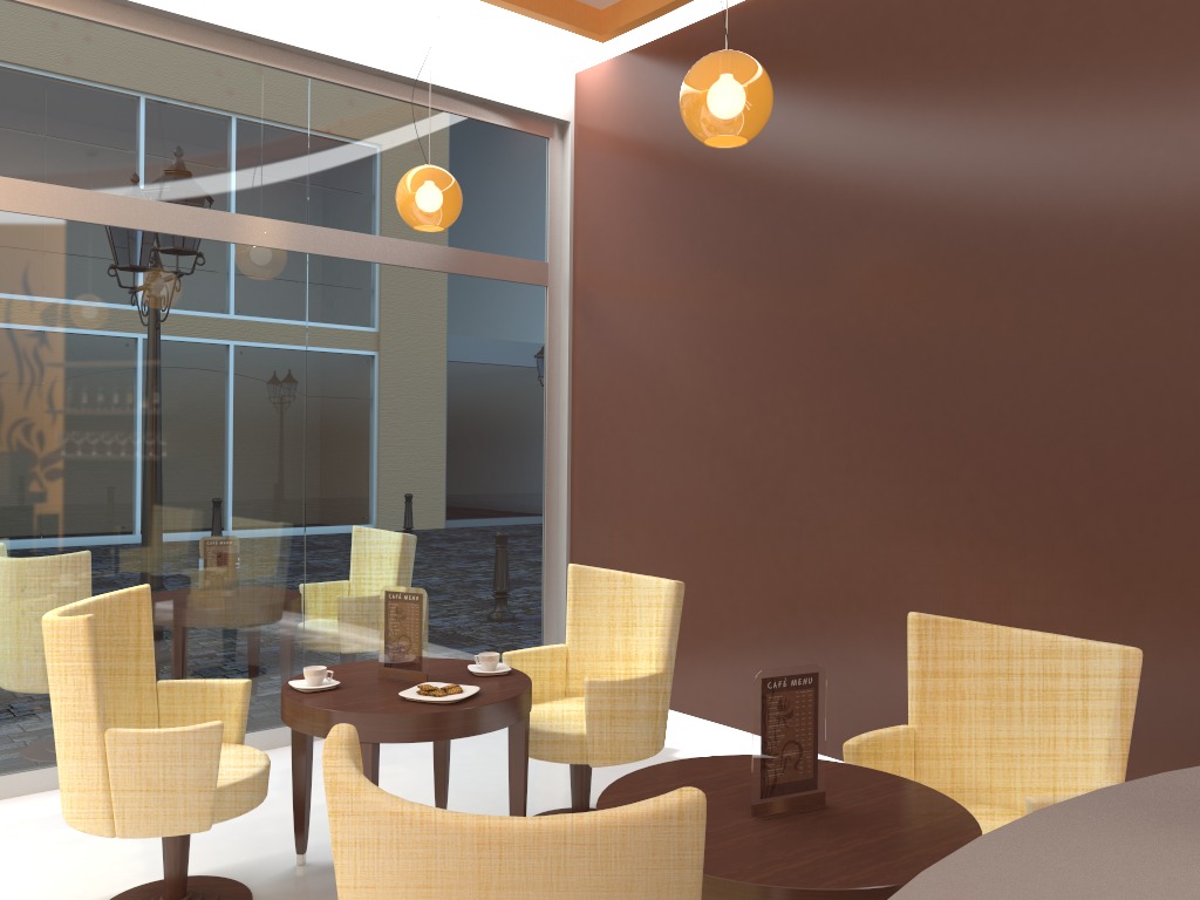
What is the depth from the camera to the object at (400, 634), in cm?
372.9
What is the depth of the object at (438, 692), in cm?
349.4
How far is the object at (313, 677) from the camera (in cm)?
359.6
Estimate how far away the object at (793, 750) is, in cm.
241.3
